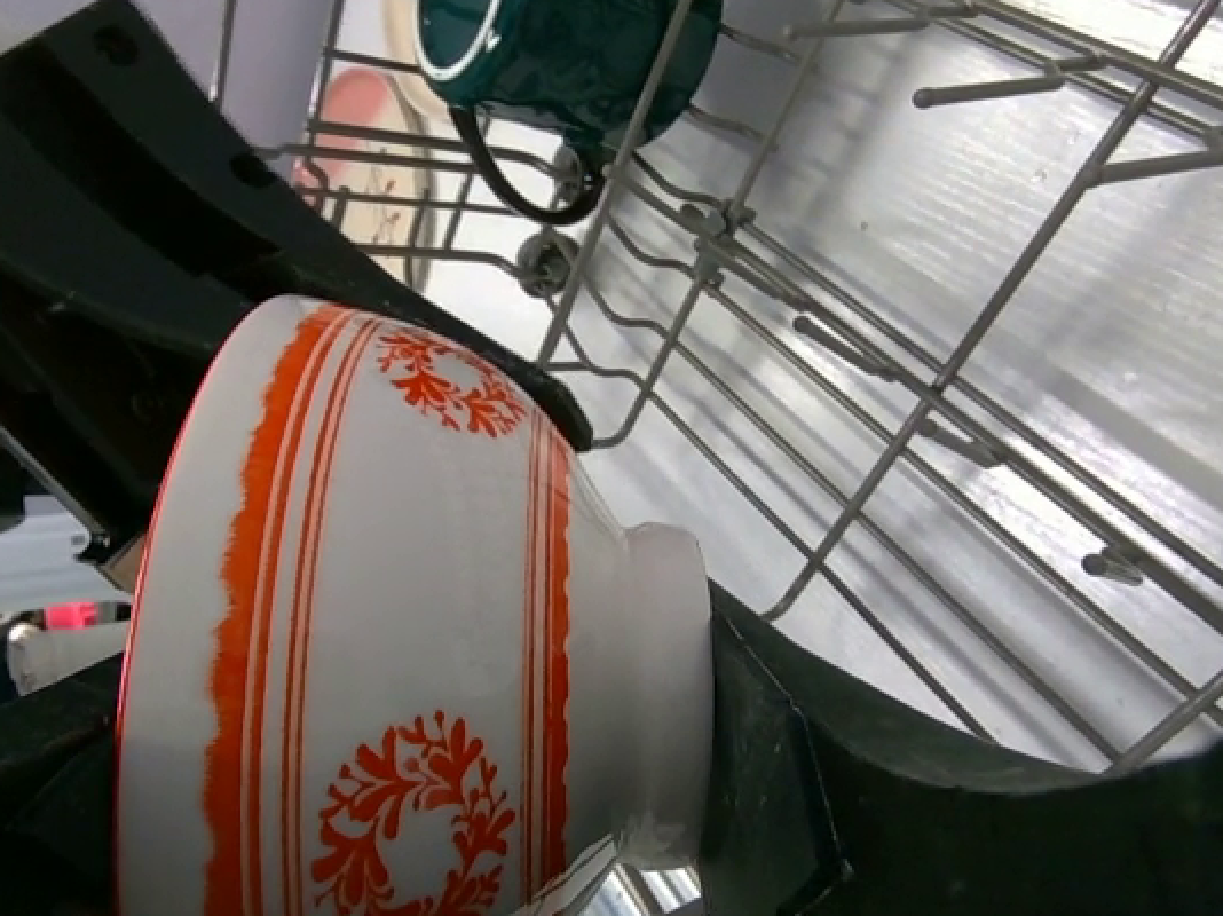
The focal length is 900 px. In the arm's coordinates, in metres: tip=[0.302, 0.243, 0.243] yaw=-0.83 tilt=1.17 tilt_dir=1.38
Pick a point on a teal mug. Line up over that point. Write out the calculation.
Teal mug: pixel (555, 19)
Spot straight below the gripper: (1100, 506)
Offset right in the image ≈ -0.117 m
Offset up in the image ≈ 0.161 m
Image right, in the arm's axes = (cos(yaw), sin(yaw)) = (cos(-0.83), sin(-0.83)) = (0.675, -0.738)
Image up, in the arm's axes = (-sin(yaw), cos(yaw)) = (0.738, 0.675)
Move = offset right × image right + offset up × image up = -0.117 × (0.675, -0.738) + 0.161 × (0.738, 0.675) = (0.040, 0.195) m
Target = tip + move = (0.302, 0.243) + (0.040, 0.195) = (0.342, 0.438) m
Length of the move = √(0.040² + 0.195²) = 0.199 m
Lined up before the move (within 0.02 m)? 0.199 ≥ 0.02, so no
